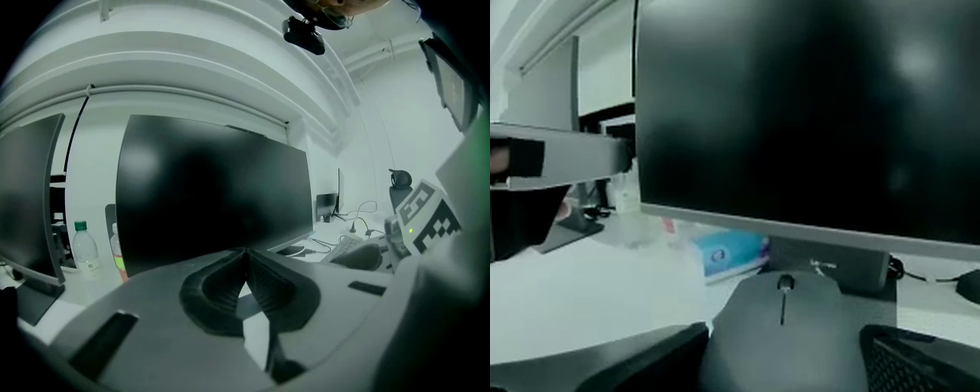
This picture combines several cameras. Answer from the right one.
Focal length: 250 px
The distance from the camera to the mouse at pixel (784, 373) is 6 centimeters.
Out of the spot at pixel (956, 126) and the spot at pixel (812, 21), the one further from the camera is the spot at pixel (812, 21).
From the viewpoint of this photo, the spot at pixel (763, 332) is 8 centimeters away.
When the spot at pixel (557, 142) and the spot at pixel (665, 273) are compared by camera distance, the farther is the spot at pixel (665, 273).
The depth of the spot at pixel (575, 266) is 45 centimeters.
